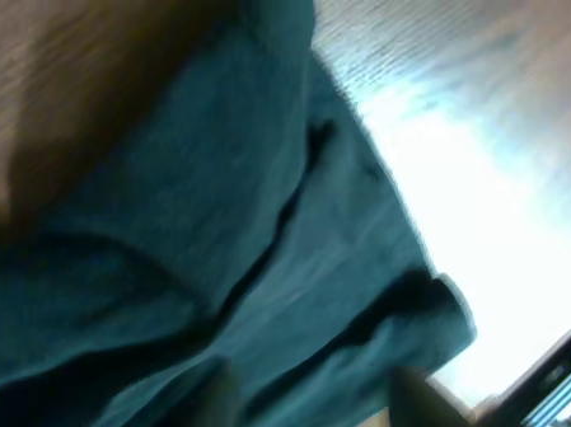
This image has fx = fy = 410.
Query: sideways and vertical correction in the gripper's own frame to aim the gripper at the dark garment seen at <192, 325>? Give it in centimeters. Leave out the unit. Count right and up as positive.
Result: -4.4, -2.7
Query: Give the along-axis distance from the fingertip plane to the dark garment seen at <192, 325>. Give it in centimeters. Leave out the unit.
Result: 5.3
